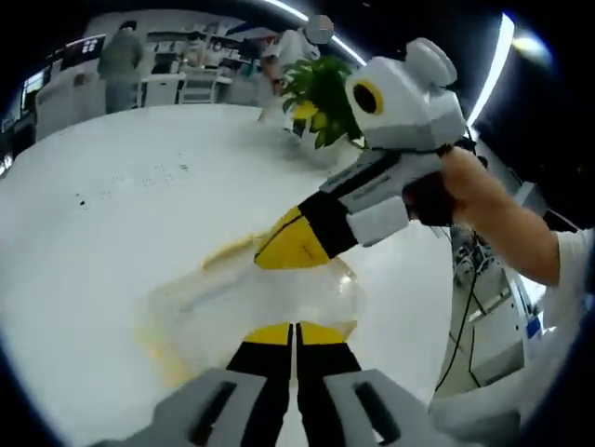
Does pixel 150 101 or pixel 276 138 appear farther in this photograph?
pixel 150 101

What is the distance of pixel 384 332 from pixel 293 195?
0.964 ft

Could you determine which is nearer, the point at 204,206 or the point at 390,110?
the point at 390,110

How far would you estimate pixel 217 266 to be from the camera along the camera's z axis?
215mm

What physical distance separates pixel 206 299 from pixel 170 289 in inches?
1.65

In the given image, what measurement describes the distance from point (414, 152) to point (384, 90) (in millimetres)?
40

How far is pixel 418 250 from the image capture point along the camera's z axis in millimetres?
444

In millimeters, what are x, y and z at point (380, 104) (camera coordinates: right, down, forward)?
(52, -76, 92)

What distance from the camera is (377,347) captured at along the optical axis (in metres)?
0.210

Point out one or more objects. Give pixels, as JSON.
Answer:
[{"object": "white table", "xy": [112, 214]}, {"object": "yellow latch", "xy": [227, 251]}, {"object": "clear plastic food container", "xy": [250, 303]}]

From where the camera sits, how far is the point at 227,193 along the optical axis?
313 millimetres

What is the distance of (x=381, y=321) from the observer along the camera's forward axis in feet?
0.800

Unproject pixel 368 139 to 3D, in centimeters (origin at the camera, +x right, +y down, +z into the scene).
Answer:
(5.9, -7.3, 13.6)

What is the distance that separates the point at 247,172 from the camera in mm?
383

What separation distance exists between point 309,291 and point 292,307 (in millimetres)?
36

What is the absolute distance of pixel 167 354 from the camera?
0.125m

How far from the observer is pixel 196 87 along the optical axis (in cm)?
180.6

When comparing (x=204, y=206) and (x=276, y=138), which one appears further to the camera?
(x=276, y=138)
